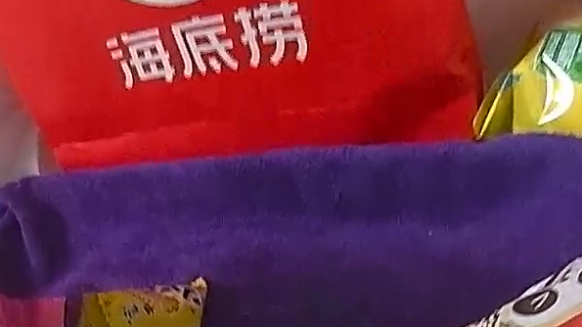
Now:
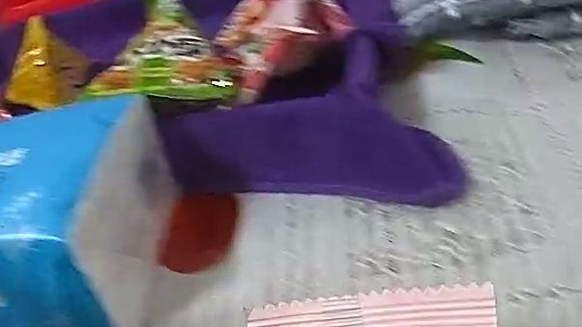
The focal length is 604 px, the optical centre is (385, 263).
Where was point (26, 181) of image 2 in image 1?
out of view
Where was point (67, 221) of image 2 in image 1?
out of view
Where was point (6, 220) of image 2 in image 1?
out of view
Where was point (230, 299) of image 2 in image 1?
out of view
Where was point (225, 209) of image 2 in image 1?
out of view
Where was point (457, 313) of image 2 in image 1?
out of view
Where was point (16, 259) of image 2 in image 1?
out of view
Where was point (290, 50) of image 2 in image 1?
out of view
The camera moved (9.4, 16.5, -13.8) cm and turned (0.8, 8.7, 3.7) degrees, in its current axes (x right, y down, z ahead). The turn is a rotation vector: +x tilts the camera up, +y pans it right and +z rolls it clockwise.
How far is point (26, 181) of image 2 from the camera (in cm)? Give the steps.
Match in image 1: out of view, so can't triangulate
Depth: about 18.7 cm
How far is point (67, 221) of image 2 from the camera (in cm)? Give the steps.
Match in image 1: out of view, so can't triangulate
Depth: about 17.7 cm
